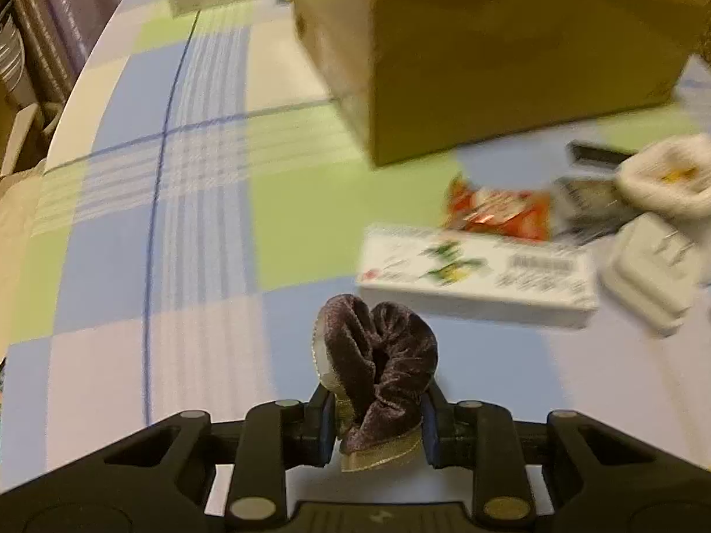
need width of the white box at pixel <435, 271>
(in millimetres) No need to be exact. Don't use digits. Forty-four millimetres
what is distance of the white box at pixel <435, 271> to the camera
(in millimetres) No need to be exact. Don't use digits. Two hundred fourteen millimetres
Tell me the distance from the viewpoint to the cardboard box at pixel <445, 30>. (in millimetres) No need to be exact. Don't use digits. Two hundred ten millimetres
